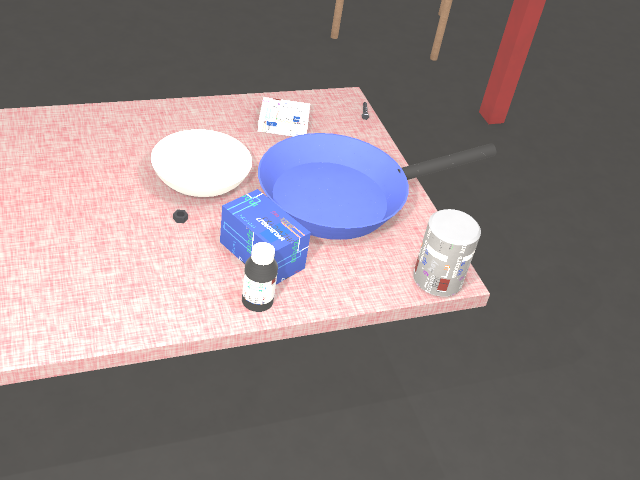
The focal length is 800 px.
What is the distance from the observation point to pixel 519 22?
2437 millimetres

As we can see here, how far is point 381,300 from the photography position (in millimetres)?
1132

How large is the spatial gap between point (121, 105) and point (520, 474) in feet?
3.61

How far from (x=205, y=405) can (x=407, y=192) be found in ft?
2.40

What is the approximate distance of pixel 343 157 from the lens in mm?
1348

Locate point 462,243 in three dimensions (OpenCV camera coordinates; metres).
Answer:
(0.194, 0.005, 1.081)

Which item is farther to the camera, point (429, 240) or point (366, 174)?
point (366, 174)

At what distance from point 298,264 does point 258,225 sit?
8.4 cm

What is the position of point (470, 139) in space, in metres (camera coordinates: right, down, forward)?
(0.491, -0.328, 2.597)

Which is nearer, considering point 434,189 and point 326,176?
point 326,176

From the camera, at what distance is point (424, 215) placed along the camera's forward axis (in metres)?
1.29

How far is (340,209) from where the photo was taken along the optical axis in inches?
49.72

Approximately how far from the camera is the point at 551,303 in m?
2.08

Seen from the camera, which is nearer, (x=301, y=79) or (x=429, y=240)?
(x=429, y=240)

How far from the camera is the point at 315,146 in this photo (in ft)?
4.40

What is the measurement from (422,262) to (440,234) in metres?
0.07

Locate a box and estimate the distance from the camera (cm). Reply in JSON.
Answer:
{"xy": [265, 227], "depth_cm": 110.5}

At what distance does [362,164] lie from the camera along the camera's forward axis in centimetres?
134.1
